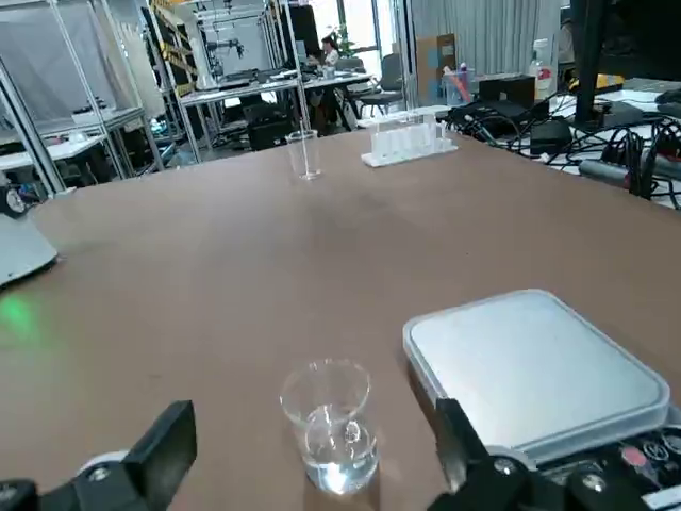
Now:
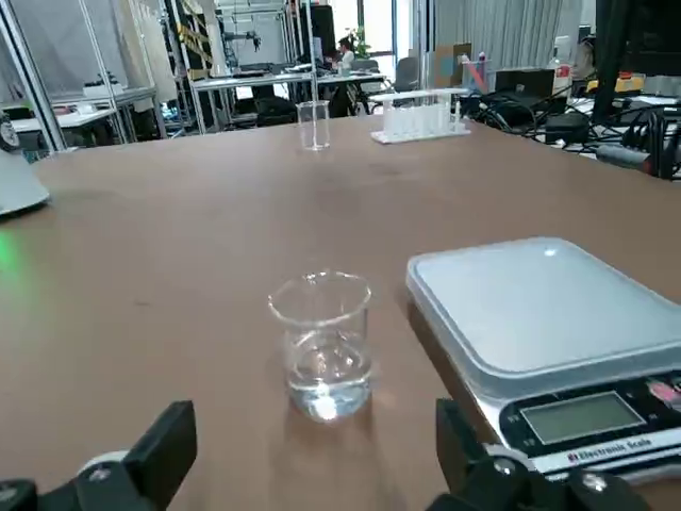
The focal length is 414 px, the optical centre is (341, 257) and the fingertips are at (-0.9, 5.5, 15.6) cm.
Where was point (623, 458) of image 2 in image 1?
out of view
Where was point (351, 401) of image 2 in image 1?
[361, 475]
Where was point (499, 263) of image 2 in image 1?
[485, 323]
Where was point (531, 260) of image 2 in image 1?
[515, 318]
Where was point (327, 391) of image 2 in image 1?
[338, 468]
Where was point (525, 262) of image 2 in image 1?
[509, 321]
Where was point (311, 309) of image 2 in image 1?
[318, 396]
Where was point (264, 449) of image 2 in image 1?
out of view
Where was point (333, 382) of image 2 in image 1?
[343, 459]
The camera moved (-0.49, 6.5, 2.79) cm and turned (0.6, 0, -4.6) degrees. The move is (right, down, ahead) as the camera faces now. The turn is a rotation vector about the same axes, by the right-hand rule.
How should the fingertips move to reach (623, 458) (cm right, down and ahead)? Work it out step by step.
Match in image 1: out of view, so can't triangulate
Depth ≈ 18.4 cm
Right of the camera = (x - centre x) · depth / focal length = (623 - 341) · 18.4 / 414 = 12.5 cm
Down from the camera = (y - centre y) · depth / focal length = (458 - 257) · 18.4 / 414 = 8.9 cm
From the fingertips = (right, down, depth) - fingertips = (12.5, 8.9, 18.4) - (-0.9, 5.5, 15.6) = (13.4, 3.4, 2.8) cm
Between the fingers? no
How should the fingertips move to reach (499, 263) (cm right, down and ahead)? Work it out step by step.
Match in image 1: (485, 323)
Lens distortion: small
With the camera's turn undone = (485, 323) rotated by (-0.6, 0, 4.6) degrees = (479, 339)
Shift in y = 339 - 263 = 76 px
Pixels from centre = 339 - 257 = 82 px
Depth = (focal length · move down - pixels from centre · move ahead) / shift = (414 · 6.5 - 82 · 2.79) / 76 = (2691 - 228.78) / 76 = 2462.22 / 76 = 32.4 cm
Right of the camera = (x - centre x) · depth / focal length = (499 - 341) · 32.4 / 414 = 12.4 cm
Down from the camera = (y - centre y) · depth / focal length = (263 - 257) · 32.4 / 414 = 0.5 cm
From the fingertips = (right, down, depth) - fingertips = (12.4, 0.5, 32.4) - (-0.9, 5.5, 15.6) = (13.3, -5.0, 16.8) cm
Between the fingers? no
